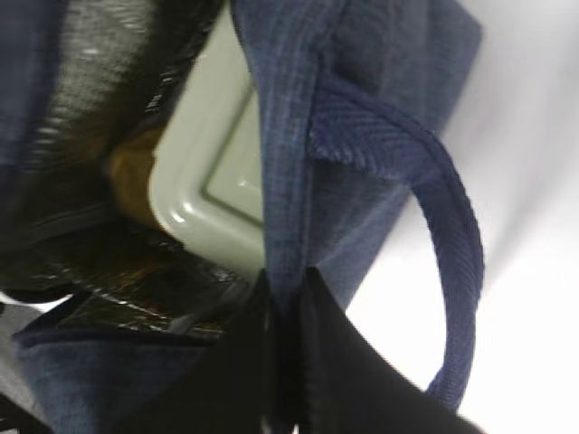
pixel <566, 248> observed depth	23 centimeters.
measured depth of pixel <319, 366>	7 centimeters.
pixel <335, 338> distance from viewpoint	8 centimeters.
